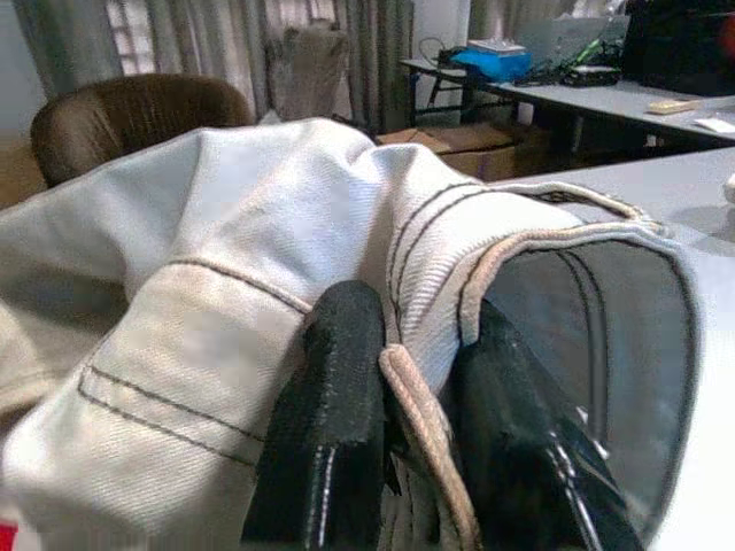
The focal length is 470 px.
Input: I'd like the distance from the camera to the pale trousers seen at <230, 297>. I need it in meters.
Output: approx. 0.093 metres
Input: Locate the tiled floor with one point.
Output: not visible
